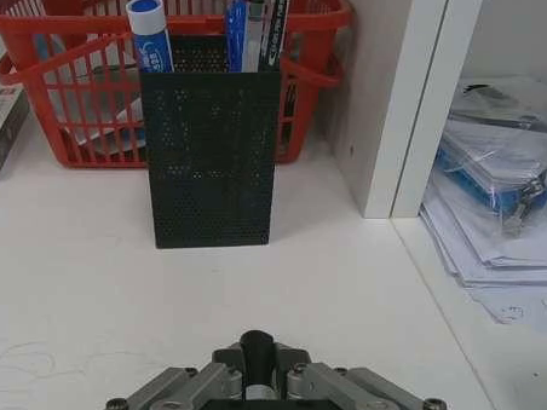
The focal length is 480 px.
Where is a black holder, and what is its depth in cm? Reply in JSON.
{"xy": [209, 116], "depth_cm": 24.8}
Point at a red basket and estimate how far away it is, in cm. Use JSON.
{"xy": [62, 22], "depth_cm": 28.5}
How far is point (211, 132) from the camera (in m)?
0.253
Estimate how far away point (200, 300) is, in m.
0.264
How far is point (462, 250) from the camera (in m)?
0.289
